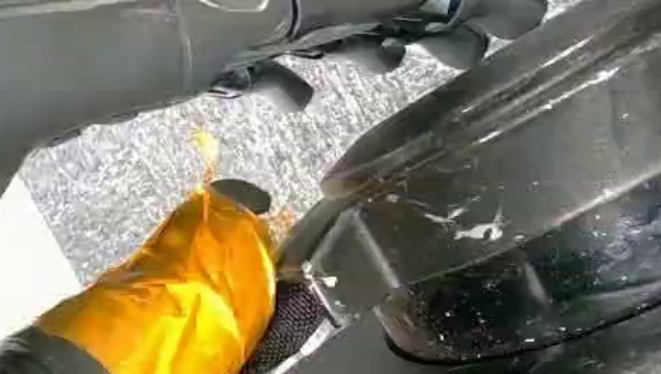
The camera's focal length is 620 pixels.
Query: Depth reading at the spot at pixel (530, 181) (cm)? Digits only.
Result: 7.7
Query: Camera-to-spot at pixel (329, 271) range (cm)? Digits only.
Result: 9.2
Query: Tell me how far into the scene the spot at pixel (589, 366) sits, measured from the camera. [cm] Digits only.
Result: 7.4
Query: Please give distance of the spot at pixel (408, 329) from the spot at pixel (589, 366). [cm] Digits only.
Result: 3.6
